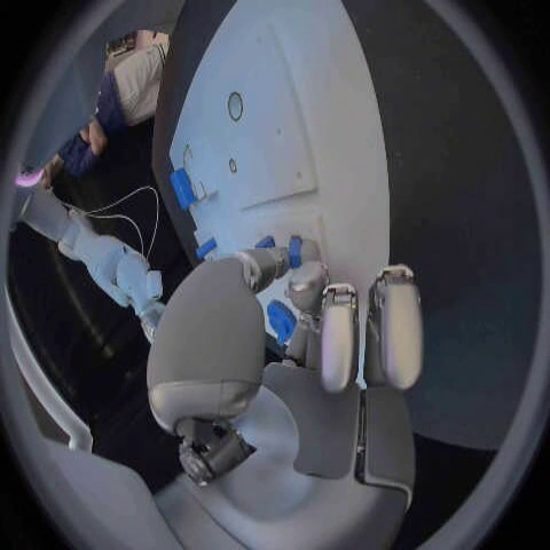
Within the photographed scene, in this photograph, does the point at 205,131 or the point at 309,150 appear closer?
the point at 309,150

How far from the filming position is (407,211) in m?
0.074

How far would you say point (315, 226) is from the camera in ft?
0.389

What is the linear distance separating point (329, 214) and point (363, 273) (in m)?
0.047

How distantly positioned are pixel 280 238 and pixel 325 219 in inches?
2.01

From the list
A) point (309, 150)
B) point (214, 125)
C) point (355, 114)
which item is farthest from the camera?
point (214, 125)

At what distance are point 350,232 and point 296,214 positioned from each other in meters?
0.046

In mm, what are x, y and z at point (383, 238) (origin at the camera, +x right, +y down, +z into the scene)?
(74, -20, 93)

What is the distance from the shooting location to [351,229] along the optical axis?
106 millimetres

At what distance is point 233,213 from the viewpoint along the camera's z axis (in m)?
0.196

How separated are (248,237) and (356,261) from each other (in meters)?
0.135

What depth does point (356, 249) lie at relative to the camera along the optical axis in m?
0.110

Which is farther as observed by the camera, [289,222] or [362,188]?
[289,222]

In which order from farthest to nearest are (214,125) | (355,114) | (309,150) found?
1. (214,125)
2. (309,150)
3. (355,114)

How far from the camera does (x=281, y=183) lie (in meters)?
0.120

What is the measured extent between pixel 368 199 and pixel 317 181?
0.038 m

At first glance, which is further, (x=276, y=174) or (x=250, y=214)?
(x=250, y=214)

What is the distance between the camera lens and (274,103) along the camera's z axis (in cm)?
8.7

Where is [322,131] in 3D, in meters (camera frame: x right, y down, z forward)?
(0.030, -0.076, 0.084)

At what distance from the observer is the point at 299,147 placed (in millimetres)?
94

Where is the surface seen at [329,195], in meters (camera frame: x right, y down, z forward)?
(0.039, -0.047, 0.105)

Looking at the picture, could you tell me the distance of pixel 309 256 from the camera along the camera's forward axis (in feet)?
0.413
